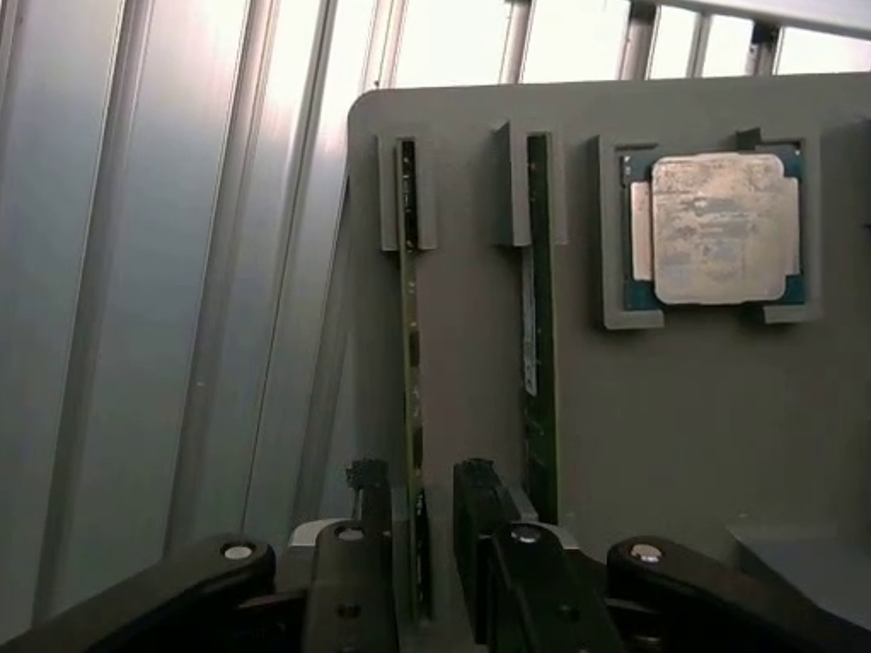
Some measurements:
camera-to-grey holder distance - 20.7 centimetres
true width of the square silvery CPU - 4.3 centimetres
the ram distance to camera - 18.8 centimetres
